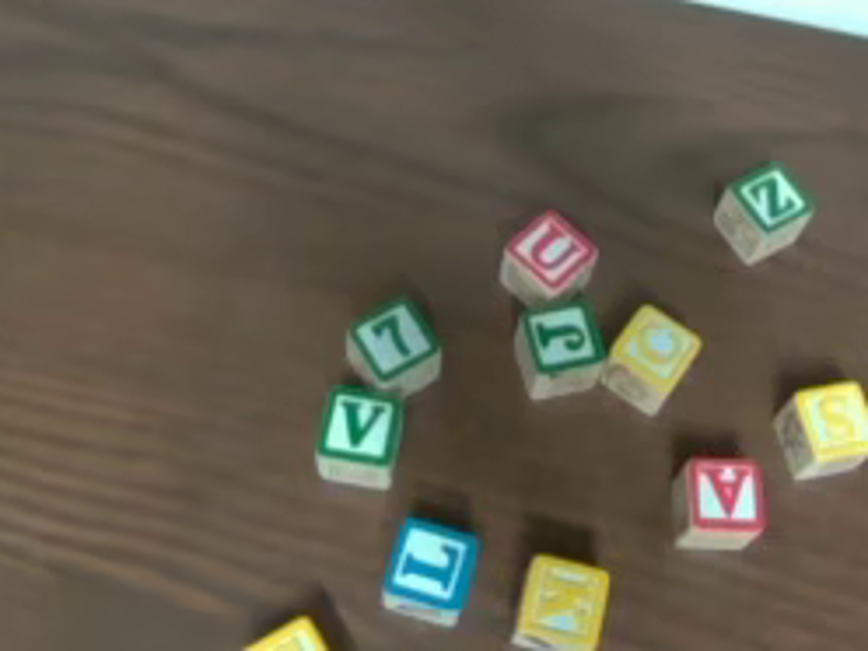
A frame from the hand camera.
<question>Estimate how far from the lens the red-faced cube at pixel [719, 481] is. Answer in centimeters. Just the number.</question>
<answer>45.6</answer>
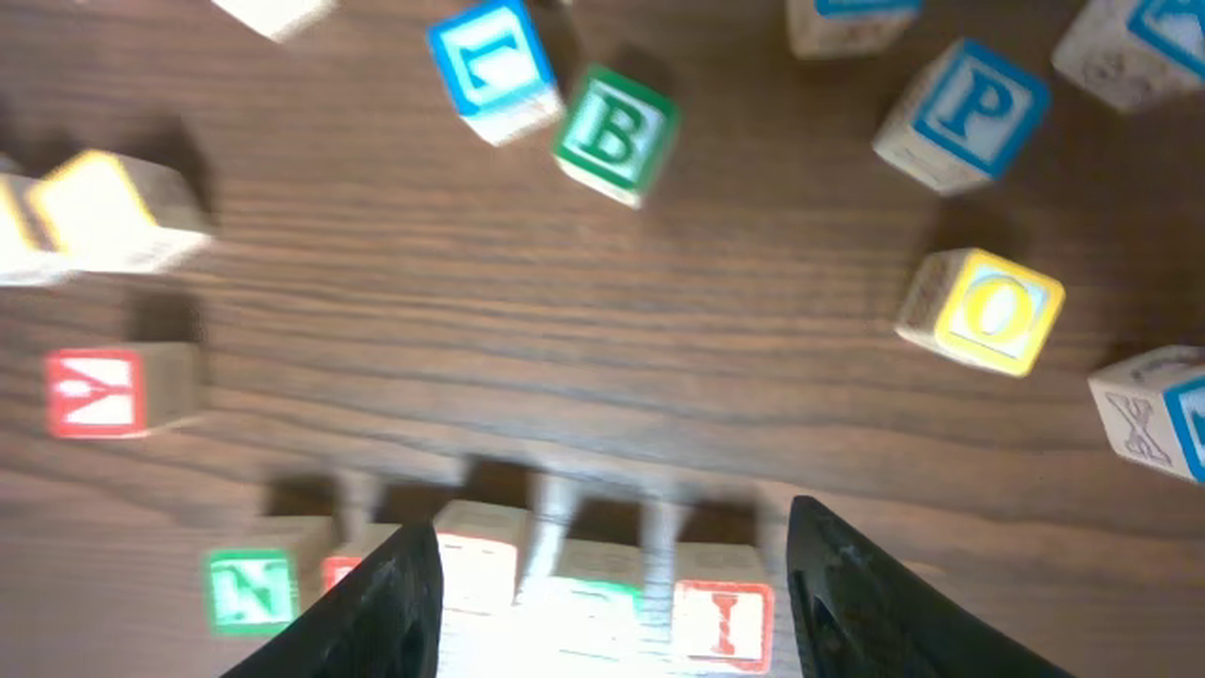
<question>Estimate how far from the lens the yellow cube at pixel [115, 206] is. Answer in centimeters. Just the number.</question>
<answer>19.8</answer>
